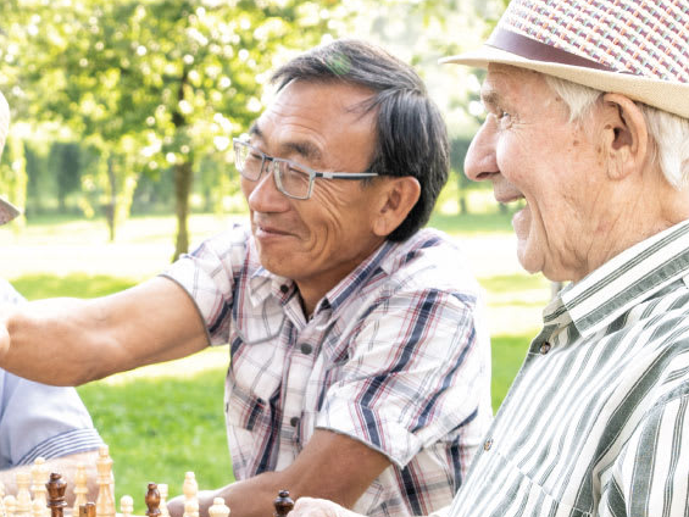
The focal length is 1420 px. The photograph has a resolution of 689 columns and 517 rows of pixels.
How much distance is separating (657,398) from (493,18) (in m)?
10.6

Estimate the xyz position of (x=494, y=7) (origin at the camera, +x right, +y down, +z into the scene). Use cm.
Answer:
(142, -241, 1403)

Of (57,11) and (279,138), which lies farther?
(57,11)

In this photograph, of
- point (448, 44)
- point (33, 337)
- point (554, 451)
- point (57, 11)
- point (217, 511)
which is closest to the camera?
point (554, 451)

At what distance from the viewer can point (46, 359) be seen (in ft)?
11.2

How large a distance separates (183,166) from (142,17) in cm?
243

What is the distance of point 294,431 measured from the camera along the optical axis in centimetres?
342

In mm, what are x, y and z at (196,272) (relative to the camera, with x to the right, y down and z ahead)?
(-377, 36, 3622)

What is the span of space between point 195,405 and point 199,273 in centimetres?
833

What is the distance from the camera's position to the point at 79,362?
3477 mm

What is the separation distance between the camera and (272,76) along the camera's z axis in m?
3.44

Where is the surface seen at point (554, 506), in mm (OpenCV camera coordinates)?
(300, 360, 2119)

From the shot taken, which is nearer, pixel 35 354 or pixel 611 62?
pixel 611 62

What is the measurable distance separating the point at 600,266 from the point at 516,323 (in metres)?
16.1

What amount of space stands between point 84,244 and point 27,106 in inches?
670

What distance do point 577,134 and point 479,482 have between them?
594mm

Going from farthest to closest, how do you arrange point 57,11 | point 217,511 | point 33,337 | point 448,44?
1. point 57,11
2. point 448,44
3. point 33,337
4. point 217,511

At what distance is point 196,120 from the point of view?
1930 cm

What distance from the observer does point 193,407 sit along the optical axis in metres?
11.6

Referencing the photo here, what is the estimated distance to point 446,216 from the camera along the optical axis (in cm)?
5524

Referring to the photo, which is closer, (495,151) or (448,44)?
(495,151)

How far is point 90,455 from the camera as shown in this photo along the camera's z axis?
3.86m

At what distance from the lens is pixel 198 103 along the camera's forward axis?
1920cm
